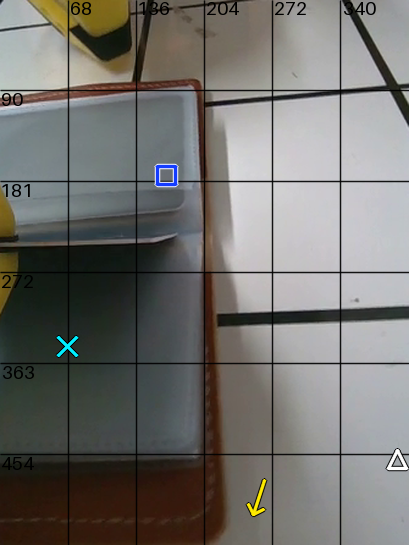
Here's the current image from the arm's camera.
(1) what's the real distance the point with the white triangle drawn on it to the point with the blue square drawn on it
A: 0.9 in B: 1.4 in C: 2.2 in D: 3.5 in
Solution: D
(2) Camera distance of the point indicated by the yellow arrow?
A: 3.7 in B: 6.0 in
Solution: A
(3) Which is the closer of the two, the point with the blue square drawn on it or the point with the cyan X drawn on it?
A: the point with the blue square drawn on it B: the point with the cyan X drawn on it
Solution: B
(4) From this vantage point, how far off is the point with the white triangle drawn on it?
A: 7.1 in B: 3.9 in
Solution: B
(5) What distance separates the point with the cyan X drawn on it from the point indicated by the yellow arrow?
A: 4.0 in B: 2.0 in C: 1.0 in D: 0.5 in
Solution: B
